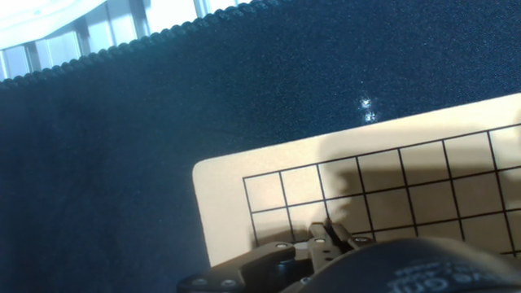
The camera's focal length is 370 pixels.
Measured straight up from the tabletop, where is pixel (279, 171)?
0.0 cm
